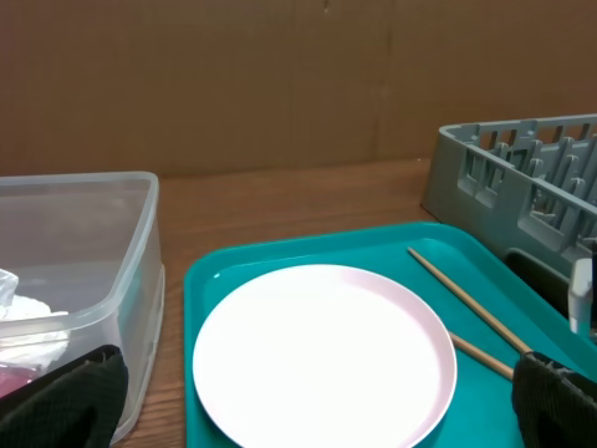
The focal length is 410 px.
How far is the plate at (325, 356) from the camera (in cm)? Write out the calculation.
Actual size ≈ 18.4 cm
Edge pixels: (194, 356), (454, 356)
Size in the image = 454 - 194 = 260 px
Depth = focal length * actual size / size in the image = 410 * 18.4 / 260 = 29.0 cm
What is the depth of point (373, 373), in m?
0.291
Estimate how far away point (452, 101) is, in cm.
65.2
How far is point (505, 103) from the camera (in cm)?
68.3
